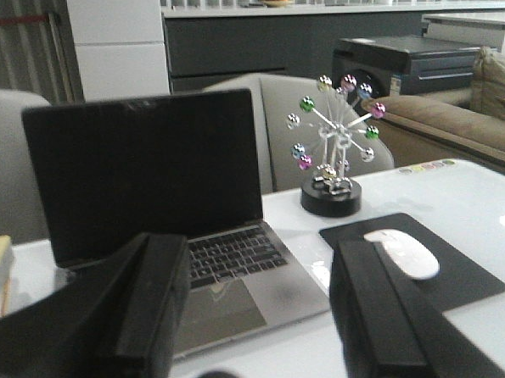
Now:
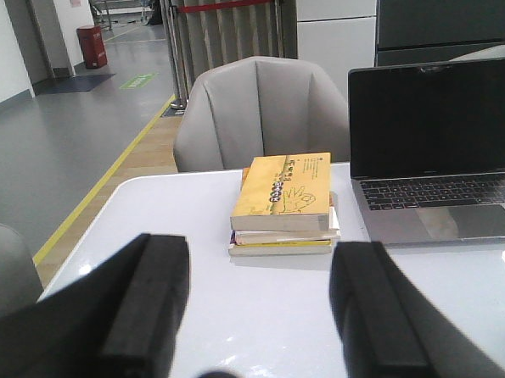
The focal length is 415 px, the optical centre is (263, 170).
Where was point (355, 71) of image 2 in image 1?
[31, 111]
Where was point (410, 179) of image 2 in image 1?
hidden
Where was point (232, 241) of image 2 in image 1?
out of view
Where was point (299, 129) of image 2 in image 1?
[20, 185]
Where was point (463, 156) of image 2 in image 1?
[204, 212]
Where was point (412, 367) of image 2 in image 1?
on the gripper
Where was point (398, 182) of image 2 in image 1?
hidden
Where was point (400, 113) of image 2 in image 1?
[110, 166]
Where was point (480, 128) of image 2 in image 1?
[219, 176]
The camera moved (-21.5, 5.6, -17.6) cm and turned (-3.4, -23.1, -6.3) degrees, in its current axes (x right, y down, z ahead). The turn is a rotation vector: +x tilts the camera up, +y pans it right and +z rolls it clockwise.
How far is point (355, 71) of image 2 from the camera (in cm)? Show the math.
In image 1: (31, 111)
Lens distortion: small
Without the rotation = (31, 111) rotated by (3.4, 23.1, 6.3) degrees = (225, 80)
Shift in x = 225 - 355 = -130 px
Pixels from centre = 225 - 263 = -38 px
Depth = (focal length * move right - pixels from centre * move ahead) / shift = (415 * (-21.5) - (-38) * (-17.6)) / (-130) = (-8922.5 - 668.8) / (-130) = -9591.3 / (-130) = 73.8 cm
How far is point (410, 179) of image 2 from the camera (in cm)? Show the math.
In image 1: hidden, so can't triangulate
Depth: about 78.0 cm
